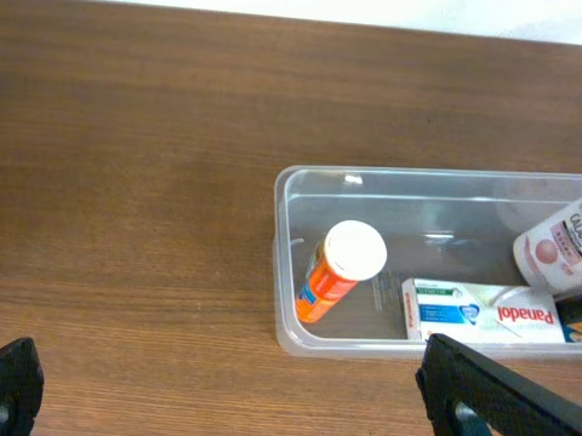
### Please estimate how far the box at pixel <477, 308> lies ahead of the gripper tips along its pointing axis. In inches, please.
7.5

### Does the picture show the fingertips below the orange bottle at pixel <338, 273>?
yes

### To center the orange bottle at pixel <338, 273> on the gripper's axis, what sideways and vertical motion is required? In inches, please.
right by 2.3, down by 2.0

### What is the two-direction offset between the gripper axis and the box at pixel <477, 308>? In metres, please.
right by 0.201, down by 0.138

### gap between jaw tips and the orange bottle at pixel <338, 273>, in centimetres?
13.6

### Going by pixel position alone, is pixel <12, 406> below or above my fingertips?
below

